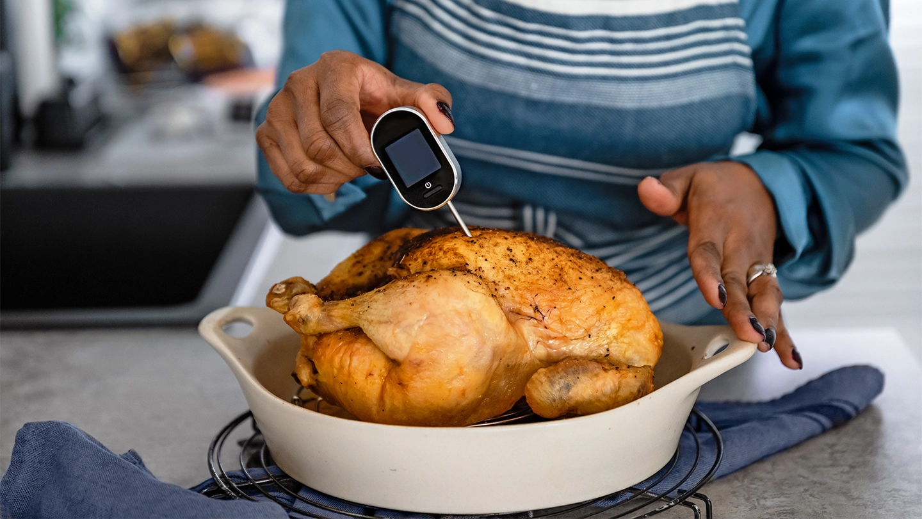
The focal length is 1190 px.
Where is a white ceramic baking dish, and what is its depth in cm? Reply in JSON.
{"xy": [465, 451], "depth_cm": 69.2}
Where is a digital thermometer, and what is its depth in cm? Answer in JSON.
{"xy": [417, 161], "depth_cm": 77.6}
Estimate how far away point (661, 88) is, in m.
1.000
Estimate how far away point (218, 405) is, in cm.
96.8
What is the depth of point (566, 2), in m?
1.000
